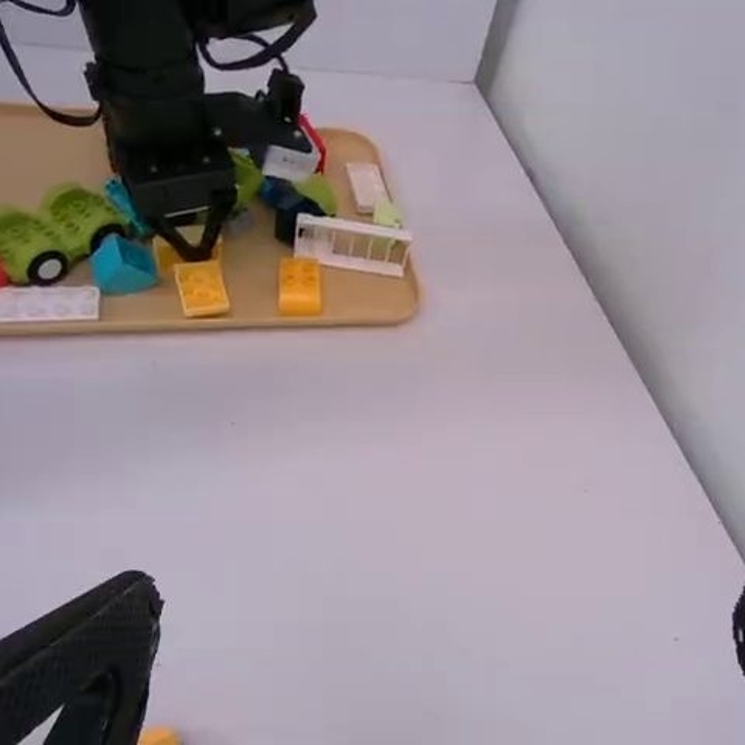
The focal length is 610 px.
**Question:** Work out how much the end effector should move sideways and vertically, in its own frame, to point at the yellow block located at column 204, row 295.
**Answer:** Shift 18.5 centimetres to the left and 6.8 centimetres down.

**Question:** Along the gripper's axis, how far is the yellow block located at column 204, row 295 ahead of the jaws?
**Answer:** Still 36.3 centimetres.

